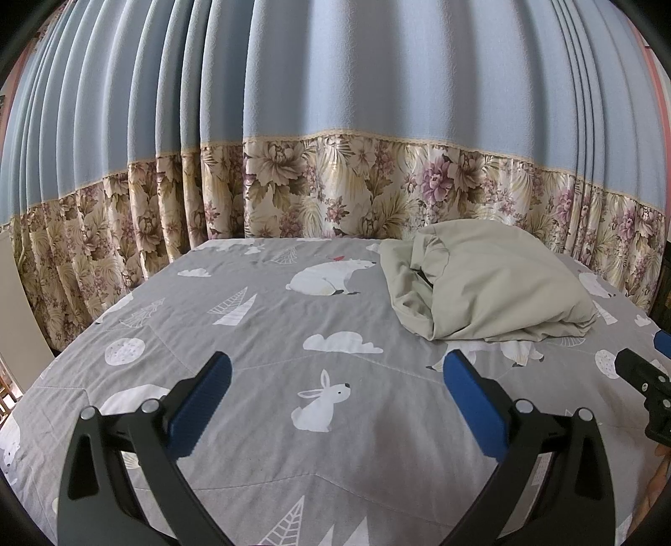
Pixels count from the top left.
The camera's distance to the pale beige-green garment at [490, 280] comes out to 26 cm.
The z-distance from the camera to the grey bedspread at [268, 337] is 27 cm.
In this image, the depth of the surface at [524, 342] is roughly 24 cm.
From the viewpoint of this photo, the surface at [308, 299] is 34 cm away.
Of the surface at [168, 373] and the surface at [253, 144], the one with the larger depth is the surface at [253, 144].
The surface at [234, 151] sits 60 cm from the camera.
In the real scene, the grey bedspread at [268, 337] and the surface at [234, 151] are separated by 56 cm, point to point.
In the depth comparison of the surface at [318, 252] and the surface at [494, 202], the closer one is the surface at [318, 252].
